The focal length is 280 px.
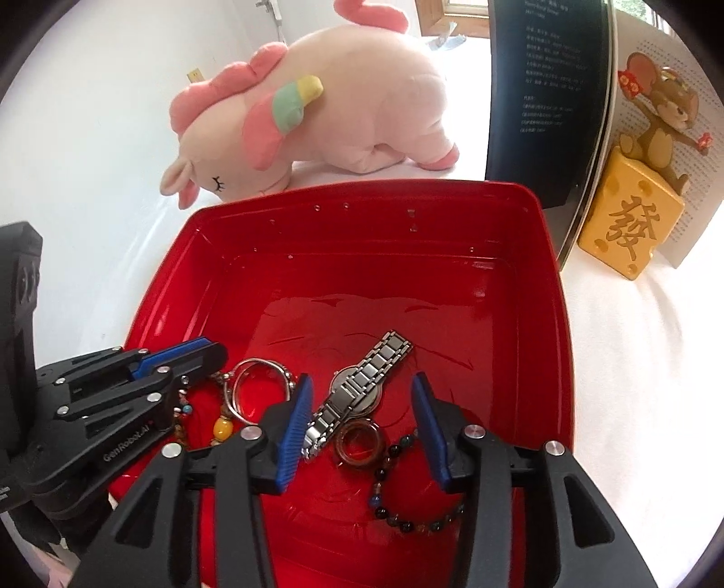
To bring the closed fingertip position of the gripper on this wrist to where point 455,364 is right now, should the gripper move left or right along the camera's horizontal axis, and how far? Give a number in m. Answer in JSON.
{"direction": "right", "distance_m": 0.054}

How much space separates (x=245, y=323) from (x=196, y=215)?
0.324 feet

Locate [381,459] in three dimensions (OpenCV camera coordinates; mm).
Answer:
(11, 83, 135)

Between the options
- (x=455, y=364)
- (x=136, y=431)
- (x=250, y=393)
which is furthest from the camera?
(x=250, y=393)

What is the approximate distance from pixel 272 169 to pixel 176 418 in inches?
9.29

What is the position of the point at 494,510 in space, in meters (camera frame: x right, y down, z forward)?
(0.030, 0.046, 0.045)

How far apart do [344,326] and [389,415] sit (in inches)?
2.58

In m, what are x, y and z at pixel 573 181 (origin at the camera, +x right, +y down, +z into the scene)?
(0.174, -0.104, 0.161)

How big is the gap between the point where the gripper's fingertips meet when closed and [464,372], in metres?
0.06

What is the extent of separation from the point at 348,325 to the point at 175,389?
11.4 centimetres

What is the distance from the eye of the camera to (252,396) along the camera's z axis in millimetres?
173

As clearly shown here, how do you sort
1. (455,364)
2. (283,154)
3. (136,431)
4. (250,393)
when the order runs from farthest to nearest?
(283,154) → (250,393) → (455,364) → (136,431)

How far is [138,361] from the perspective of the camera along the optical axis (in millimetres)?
125

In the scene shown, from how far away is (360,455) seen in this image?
0.14m

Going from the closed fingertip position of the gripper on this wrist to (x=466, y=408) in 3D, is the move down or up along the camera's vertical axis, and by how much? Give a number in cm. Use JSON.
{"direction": "down", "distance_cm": 1.9}

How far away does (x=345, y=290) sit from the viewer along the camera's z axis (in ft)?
0.65

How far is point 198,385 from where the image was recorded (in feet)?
0.61

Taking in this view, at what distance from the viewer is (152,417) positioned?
83 mm

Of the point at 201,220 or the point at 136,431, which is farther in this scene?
the point at 201,220

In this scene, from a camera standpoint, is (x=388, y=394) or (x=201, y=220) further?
(x=201, y=220)

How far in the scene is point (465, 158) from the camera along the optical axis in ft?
0.79

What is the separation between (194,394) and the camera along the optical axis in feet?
0.60

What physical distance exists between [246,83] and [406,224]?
193 millimetres

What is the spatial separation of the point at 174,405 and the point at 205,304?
0.13 metres

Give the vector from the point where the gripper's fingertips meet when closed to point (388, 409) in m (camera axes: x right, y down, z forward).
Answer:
(0.014, 0.021, 0.021)

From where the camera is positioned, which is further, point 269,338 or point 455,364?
point 269,338

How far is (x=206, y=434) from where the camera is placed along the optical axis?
165 mm
